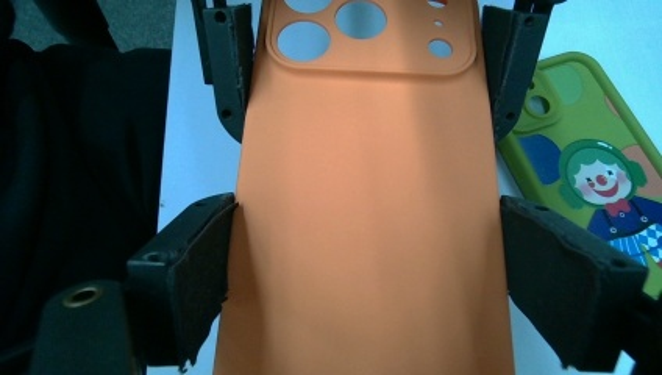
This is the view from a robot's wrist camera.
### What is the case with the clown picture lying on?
a pale table

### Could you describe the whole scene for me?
An orange phone case with round camera cutouts sits between the black fingers of a gripper, over a pale tabletop. To the right lies a green phone case decorated with a smiling clown. Something black fills the left side, with a bit of grey floor behind it.

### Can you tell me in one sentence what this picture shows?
A gripper with black fingers is around an orange phone case above a pale table, with a green phone case lying nearby.

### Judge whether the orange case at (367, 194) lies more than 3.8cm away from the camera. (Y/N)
Y

